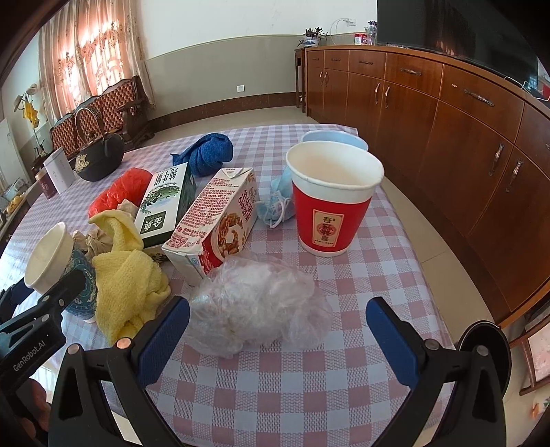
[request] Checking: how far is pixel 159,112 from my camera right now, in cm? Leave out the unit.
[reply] 195.7
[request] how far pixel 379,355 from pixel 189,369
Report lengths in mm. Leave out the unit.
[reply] 135
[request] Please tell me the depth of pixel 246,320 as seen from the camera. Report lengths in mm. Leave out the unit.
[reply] 111
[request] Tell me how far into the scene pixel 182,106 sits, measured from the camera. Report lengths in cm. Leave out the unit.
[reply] 198.8
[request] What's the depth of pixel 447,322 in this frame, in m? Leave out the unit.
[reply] 0.508
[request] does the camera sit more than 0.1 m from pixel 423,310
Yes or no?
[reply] Yes
